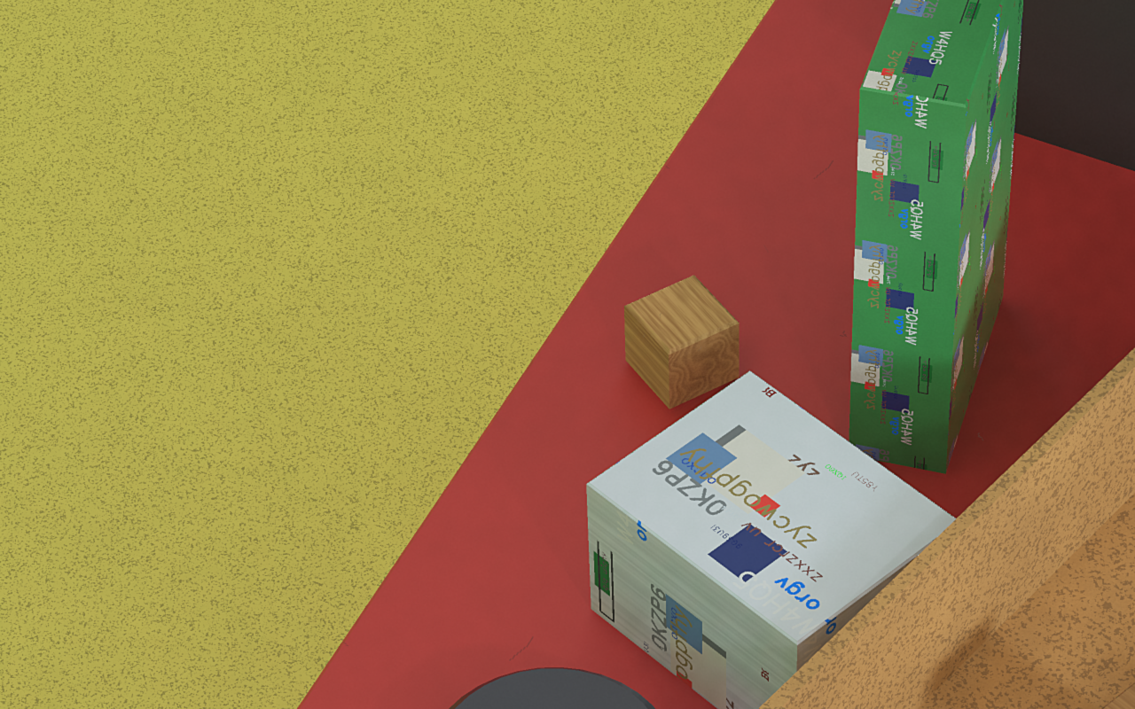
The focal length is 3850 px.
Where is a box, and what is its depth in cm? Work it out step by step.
Pixel: (747, 541)
Opposite edges: (629, 637), (840, 435)
Apparent size = sqrt((840 - 629)^2 + (637 - 435)^2) = 292 px
Real size: about 10.4 cm
Depth = focal length * real size / apparent size = 3850 * 10.4 / 292 = 137.1 cm
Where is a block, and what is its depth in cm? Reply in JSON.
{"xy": [682, 341], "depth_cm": 142.4}
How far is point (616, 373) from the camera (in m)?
1.457
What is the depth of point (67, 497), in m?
2.279
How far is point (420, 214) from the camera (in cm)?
244.6
